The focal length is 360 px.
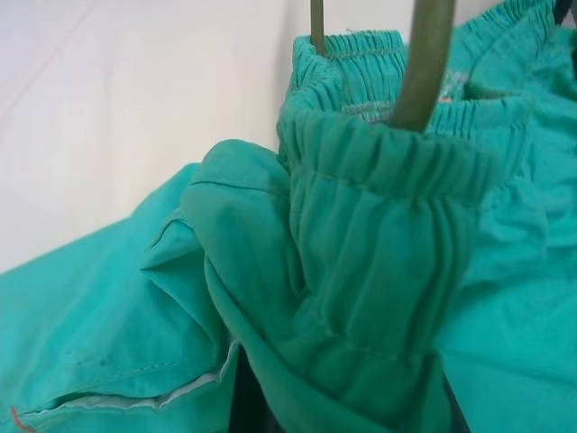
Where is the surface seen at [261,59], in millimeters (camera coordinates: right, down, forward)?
(-19, -112, 247)

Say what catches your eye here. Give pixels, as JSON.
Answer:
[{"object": "wire", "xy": [424, 62]}]

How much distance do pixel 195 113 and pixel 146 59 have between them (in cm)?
7.6

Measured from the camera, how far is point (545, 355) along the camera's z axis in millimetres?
111

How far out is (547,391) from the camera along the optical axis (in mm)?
106

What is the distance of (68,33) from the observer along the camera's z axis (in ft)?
0.949

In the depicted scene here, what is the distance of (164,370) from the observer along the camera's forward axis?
3.74 inches

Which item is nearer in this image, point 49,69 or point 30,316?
point 30,316

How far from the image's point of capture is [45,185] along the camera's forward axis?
0.680 feet

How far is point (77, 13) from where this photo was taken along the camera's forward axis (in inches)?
11.95

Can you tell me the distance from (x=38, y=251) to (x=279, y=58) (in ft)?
0.621

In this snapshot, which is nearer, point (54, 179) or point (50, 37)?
point (54, 179)

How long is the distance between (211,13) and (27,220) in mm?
204

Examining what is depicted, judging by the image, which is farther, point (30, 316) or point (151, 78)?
point (151, 78)

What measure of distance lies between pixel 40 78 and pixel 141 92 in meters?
0.089

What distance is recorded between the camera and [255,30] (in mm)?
265

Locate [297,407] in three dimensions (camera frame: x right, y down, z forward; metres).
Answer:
(0.002, 0.032, 0.061)

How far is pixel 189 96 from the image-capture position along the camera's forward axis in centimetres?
23.4
